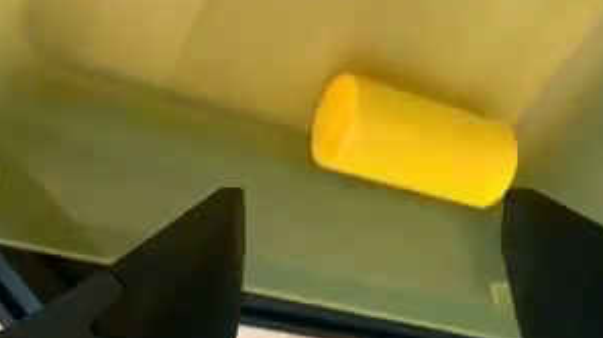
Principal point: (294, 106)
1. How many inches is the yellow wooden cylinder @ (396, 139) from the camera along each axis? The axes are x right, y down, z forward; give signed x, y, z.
1.2, 0.4, 7.9
